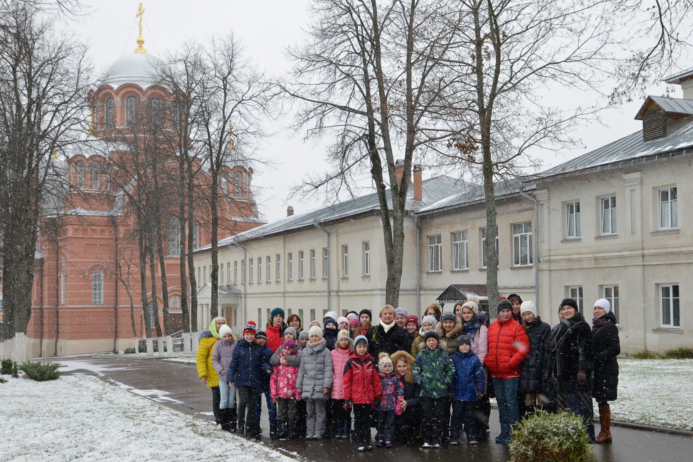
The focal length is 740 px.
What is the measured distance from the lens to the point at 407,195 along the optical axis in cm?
3703

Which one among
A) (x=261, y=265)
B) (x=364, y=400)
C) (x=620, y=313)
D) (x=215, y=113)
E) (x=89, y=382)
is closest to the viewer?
(x=364, y=400)

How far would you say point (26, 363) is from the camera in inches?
760

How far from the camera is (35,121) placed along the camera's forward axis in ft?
80.7

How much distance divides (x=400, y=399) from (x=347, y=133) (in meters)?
12.4

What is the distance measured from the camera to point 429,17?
18.2 m

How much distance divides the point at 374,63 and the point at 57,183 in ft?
38.3

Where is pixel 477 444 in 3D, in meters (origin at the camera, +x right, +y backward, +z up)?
(1.68, -9.48, -2.74)

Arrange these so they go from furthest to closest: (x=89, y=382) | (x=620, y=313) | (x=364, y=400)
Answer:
(x=620, y=313) > (x=89, y=382) > (x=364, y=400)

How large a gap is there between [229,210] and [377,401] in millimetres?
29285

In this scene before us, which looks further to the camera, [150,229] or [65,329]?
[65,329]

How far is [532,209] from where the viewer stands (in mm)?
28458

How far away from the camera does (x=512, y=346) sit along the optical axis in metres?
9.28

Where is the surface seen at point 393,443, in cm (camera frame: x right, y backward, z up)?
(61, -951, -274)

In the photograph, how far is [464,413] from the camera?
9.59 m

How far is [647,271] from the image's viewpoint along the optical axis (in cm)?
2381

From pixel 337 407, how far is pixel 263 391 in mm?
1149

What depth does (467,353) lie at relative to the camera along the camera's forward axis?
9.52 m

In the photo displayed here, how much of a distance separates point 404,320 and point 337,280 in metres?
28.1

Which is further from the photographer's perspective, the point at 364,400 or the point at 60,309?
the point at 60,309

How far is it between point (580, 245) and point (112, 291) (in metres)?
41.2

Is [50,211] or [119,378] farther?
[50,211]

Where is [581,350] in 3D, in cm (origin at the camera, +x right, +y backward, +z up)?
(286, -900, -145)
